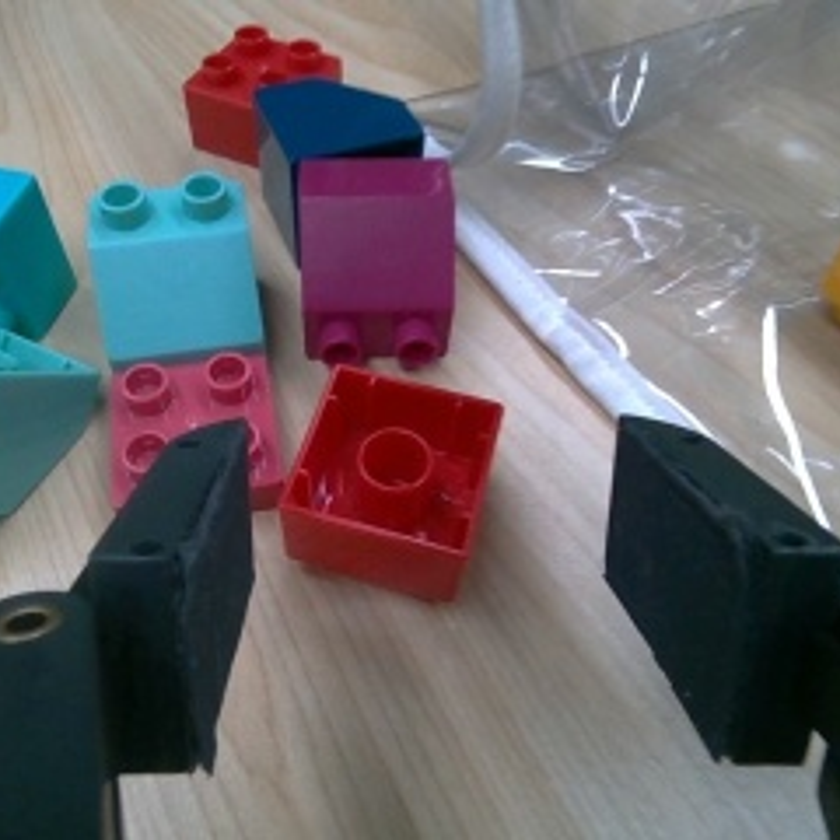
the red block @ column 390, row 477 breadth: 33 mm
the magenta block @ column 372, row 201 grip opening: 31 mm
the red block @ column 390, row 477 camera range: 141 mm
